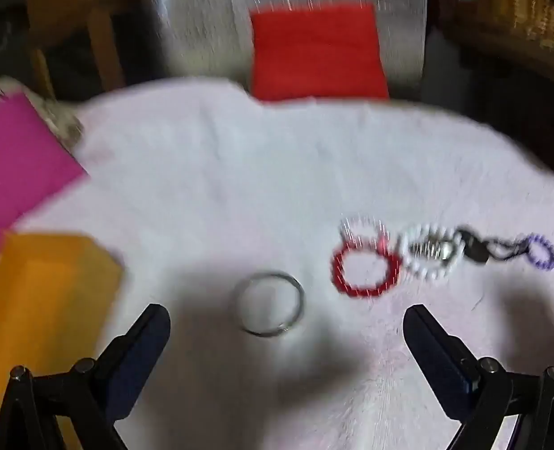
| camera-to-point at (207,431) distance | 15 centimeters. |
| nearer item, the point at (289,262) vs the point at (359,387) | The point at (359,387). |
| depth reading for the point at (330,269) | 24 centimeters. |
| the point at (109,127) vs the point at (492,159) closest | The point at (492,159). |
